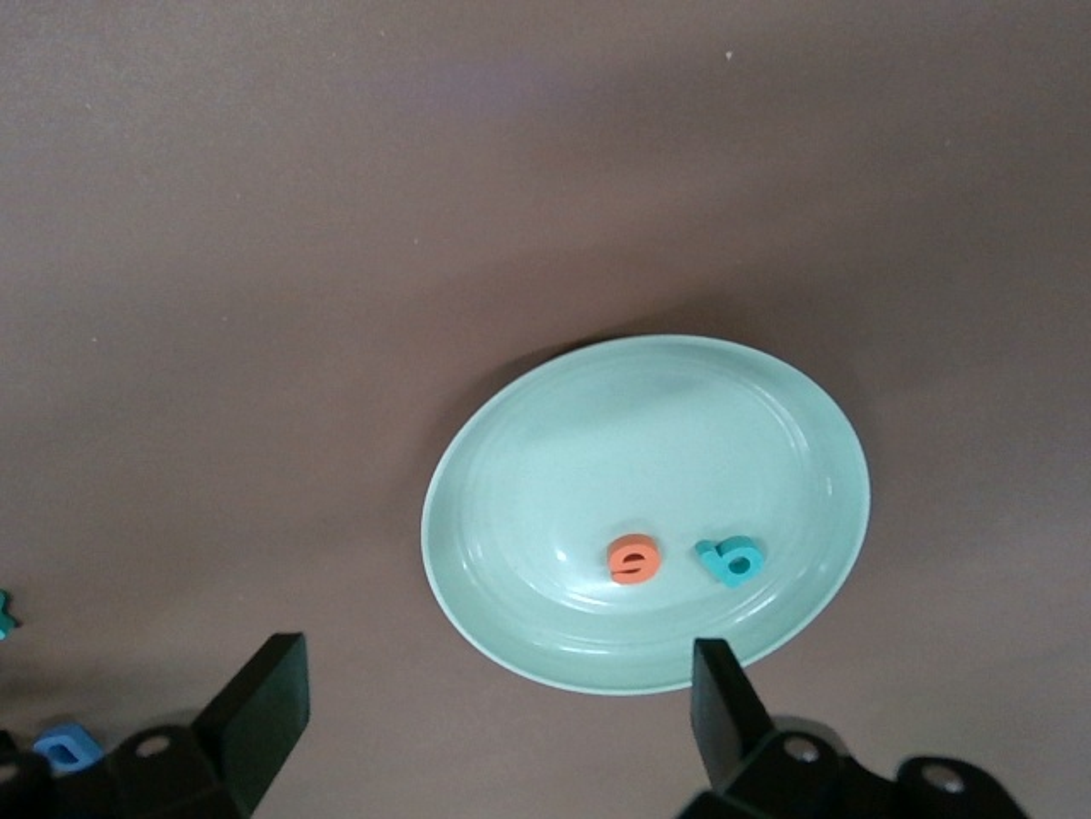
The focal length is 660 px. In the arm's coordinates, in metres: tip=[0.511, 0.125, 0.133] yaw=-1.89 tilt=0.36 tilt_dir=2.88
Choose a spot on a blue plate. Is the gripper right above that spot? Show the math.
Blue plate: pixel (687, 442)
Where the gripper would land: (513, 415)
Gap right in the picture ≈ 0.077 m
Gap up in the picture ≈ -0.019 m
Picture right, in the arm's axes = (cos(yaw), sin(yaw)) = (cos(-1.89), sin(-1.89)) = (-0.314, -0.949)
Picture up, in the arm's axes = (-sin(yaw), cos(yaw)) = (0.949, -0.314)
Move = gap right × picture right + gap up × picture up = 0.077 × (-0.314, -0.949) + (-0.019) × (0.949, -0.314) = (-0.042, -0.067) m
Target = tip + move = (0.511, 0.125) + (-0.042, -0.067) = (0.469, 0.058) m
Distance to move = √((-0.042)² + (-0.067)²) = 0.079 m
Lined up (within 0.02 m)? 0.079 ≥ 0.02, so no
